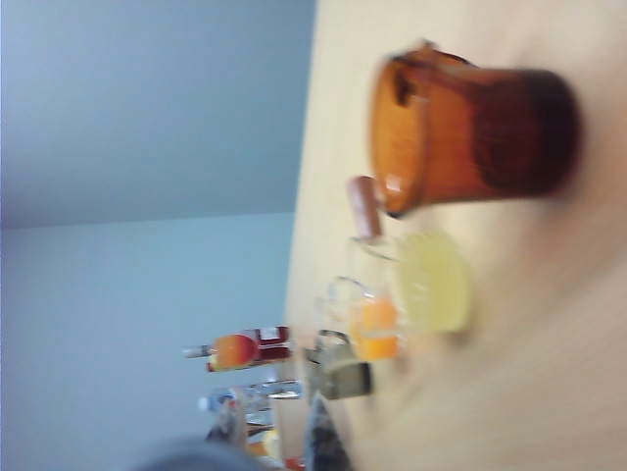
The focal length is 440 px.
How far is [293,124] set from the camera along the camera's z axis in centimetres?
215.2

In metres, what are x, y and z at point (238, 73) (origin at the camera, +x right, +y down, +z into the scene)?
(-0.335, -0.668, 1.856)

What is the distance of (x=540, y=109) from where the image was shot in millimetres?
156

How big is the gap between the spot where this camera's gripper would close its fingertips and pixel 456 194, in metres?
0.102

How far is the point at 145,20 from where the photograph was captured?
1.604m

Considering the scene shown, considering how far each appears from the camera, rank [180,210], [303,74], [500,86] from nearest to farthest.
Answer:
[500,86], [303,74], [180,210]

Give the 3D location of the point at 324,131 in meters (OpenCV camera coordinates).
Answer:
(0.007, -0.133, 0.582)

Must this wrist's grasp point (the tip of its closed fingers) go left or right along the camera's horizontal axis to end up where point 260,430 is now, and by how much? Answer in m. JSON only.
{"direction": "left", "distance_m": 0.145}

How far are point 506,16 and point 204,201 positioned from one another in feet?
8.033

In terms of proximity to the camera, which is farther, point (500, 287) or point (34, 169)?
point (34, 169)

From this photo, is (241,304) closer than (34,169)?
No

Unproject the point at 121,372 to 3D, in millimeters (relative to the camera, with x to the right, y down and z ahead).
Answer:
(-928, 650, 2108)

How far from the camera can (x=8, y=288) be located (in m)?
2.248

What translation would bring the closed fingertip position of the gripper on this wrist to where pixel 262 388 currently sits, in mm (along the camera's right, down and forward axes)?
(-130, 338, 992)

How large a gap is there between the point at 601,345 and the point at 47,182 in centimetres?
246.4

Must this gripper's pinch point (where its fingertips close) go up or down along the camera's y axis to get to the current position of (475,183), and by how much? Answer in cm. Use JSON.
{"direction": "up", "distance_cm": 5.5}

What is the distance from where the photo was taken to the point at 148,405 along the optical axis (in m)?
2.044

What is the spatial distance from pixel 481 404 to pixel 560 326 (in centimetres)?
8.8

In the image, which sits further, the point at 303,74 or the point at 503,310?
the point at 303,74

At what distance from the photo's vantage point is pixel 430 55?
0.145 metres

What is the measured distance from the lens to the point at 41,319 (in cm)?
218.7

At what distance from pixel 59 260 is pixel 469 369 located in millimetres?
2597

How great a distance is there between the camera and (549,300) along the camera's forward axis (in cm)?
18.5

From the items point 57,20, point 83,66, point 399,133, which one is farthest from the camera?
point 83,66

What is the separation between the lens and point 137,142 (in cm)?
206.8

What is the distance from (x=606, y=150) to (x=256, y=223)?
2720 millimetres

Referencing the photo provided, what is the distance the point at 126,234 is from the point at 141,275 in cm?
29.8
